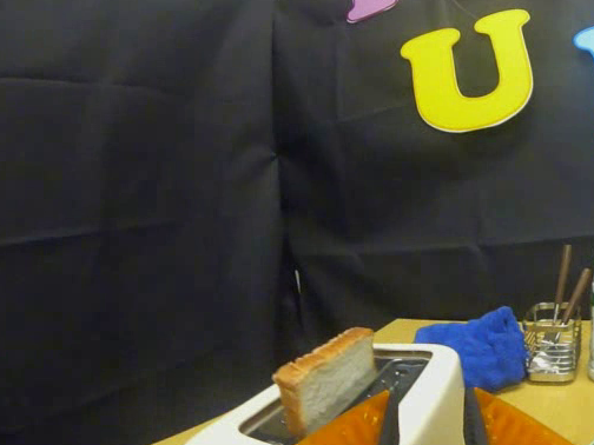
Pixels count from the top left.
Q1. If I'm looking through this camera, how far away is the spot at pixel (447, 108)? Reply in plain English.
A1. 29.8 inches, roughly.

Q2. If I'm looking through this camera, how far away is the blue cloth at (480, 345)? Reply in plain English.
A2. 18.6 inches, roughly.

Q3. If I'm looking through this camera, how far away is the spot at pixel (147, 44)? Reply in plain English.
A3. 34.3 inches, roughly.

